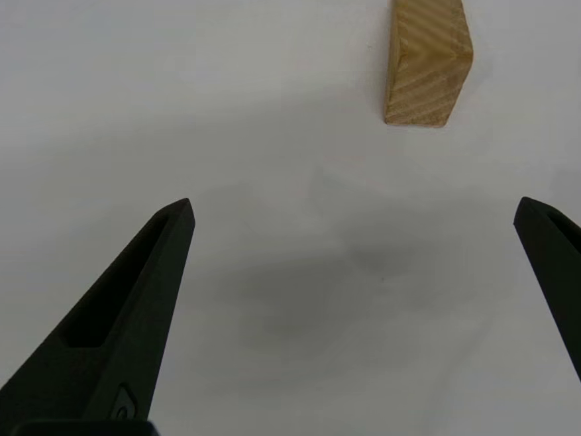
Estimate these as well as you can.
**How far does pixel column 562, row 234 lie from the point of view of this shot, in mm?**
Its depth is about 99 mm.

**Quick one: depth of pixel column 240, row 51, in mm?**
Approximately 163 mm.

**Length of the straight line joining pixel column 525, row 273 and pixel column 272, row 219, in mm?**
Roughly 114 mm.

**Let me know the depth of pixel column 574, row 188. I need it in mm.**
Approximately 170 mm.

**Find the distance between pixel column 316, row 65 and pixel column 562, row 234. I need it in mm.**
Around 106 mm, point to point.

